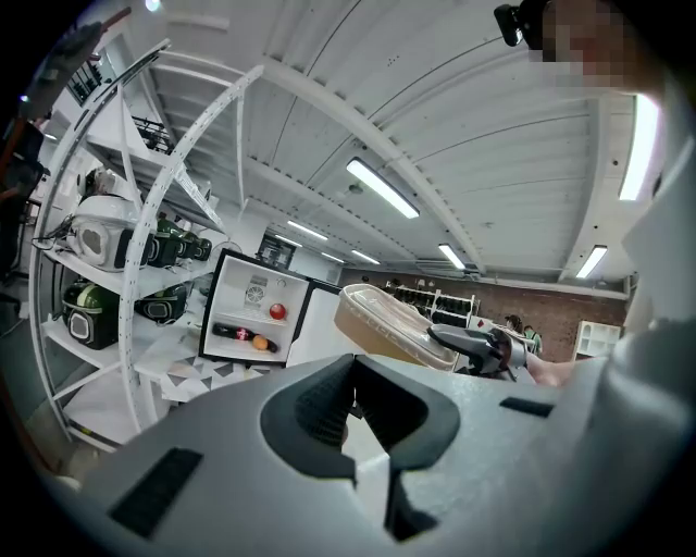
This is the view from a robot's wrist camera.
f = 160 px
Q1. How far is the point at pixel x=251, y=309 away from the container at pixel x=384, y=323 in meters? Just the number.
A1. 0.84

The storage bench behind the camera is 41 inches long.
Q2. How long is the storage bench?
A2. 41 inches

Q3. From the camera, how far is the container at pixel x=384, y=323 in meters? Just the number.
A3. 0.17

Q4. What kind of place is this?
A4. It looks like a workshop or lab with a white ceiling, strip lights and metal shelving.

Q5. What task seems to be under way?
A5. Handling a tan container with grippers

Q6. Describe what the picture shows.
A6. A wide-angle view past a dark-jawed gripper shows a workshop with shelves of equipment on the left, an open box holding a few small items, and a tan container near another gripper.

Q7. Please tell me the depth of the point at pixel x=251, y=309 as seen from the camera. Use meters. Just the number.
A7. 0.79

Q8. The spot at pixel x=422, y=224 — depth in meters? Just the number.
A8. 2.94

